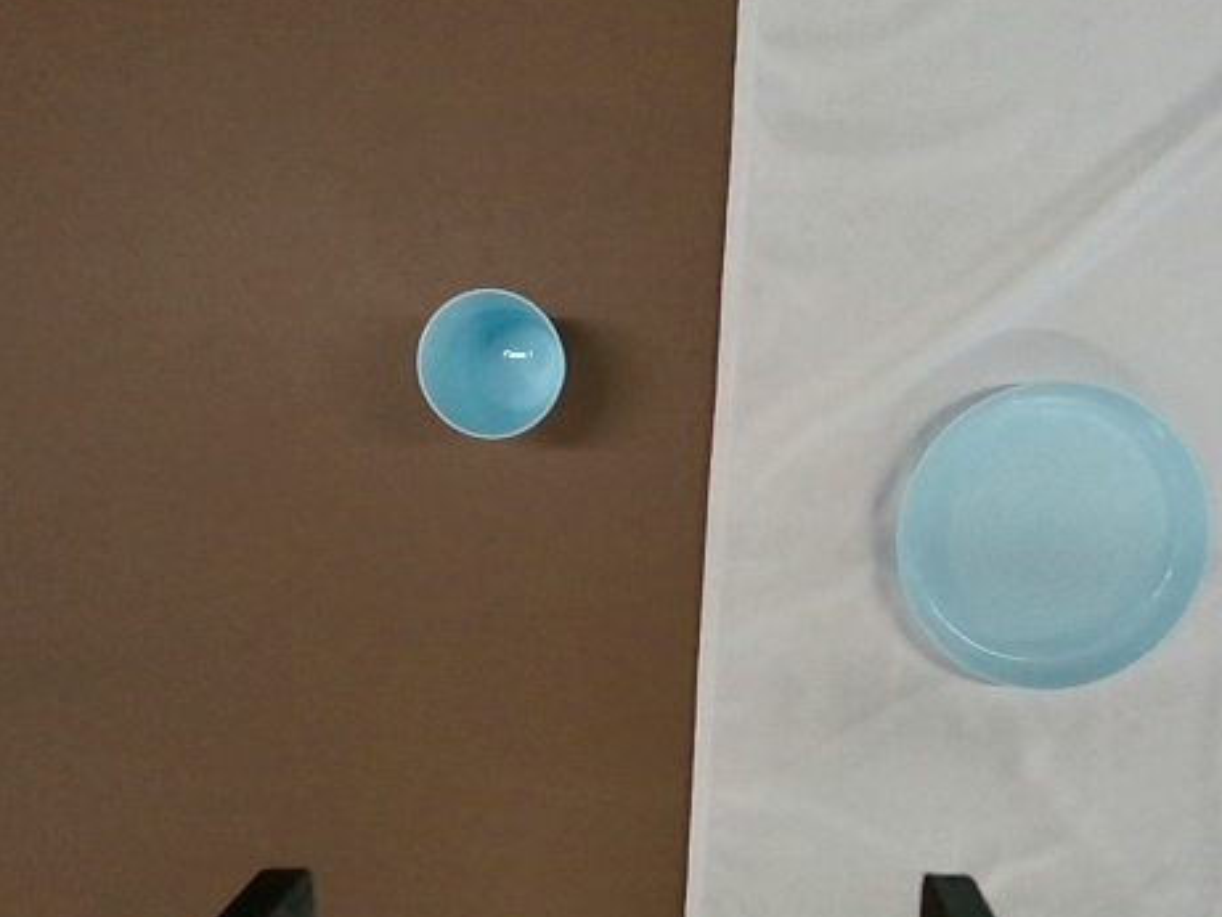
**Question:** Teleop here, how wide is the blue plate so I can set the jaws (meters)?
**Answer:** 0.189 m.

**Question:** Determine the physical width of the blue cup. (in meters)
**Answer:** 0.085 m.

